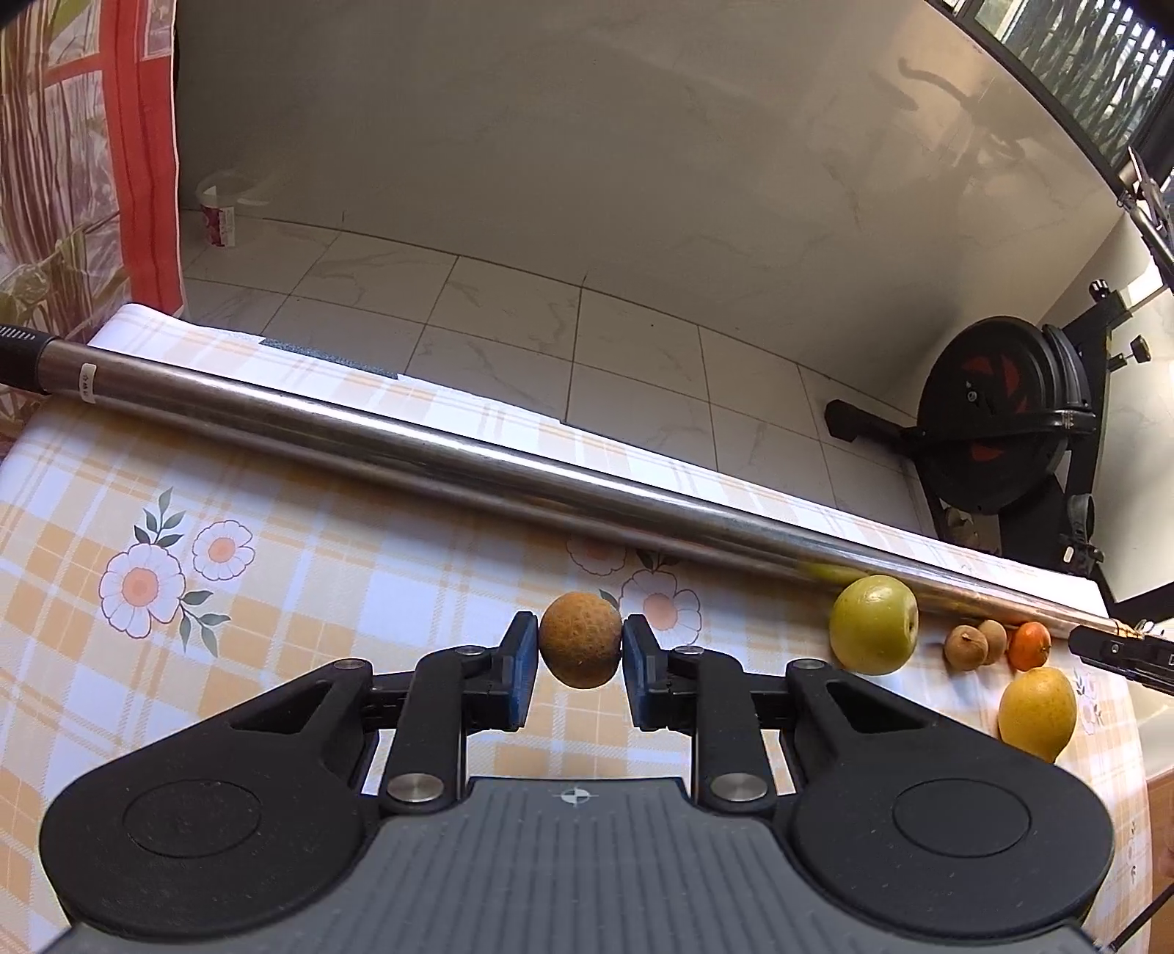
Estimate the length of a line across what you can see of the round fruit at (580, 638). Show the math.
Actual size ≈ 2.6 cm
Edges: (580, 591), (580, 689)
Apparent size = 689 - 591 = 98 px
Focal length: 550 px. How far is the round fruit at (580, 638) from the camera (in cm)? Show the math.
Distance from the camera = focal length × actual size / apparent size = 550 × 2.6 / 98 = 14.6 cm
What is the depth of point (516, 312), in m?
1.10
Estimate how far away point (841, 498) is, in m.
1.09
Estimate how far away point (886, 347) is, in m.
1.25
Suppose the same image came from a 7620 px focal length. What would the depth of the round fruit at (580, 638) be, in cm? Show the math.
Distance from the camera = focal length × actual size / apparent size = 7620 × 2.6 / 98 = 202.2 cm
